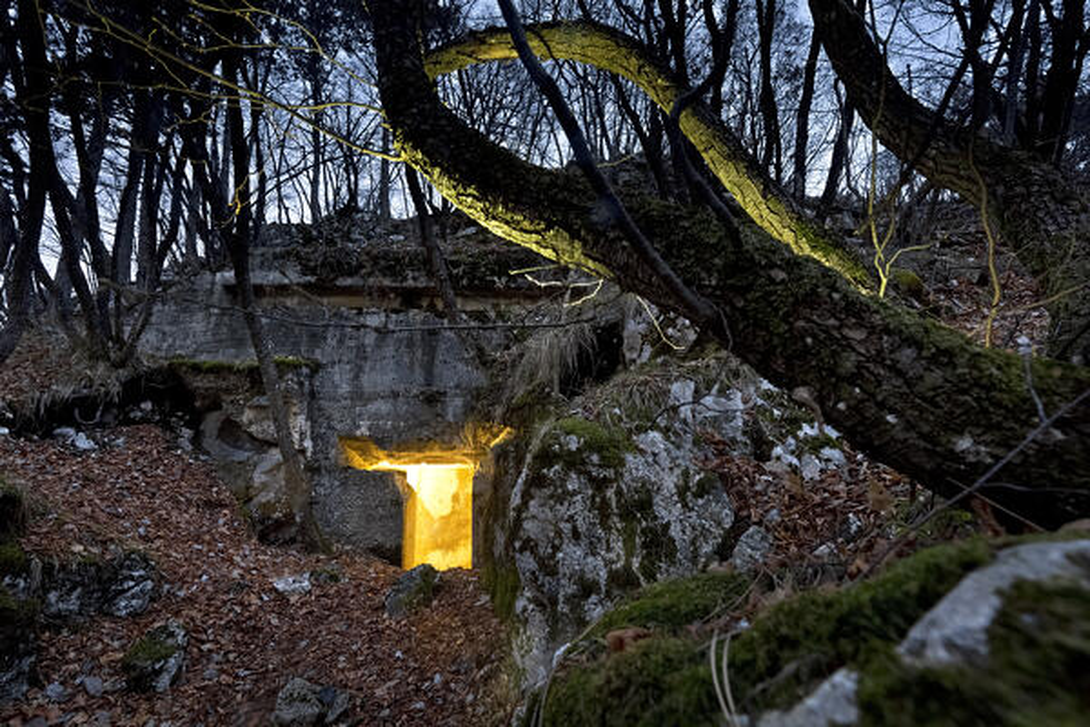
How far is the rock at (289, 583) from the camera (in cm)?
443.2
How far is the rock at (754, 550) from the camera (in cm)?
290.6
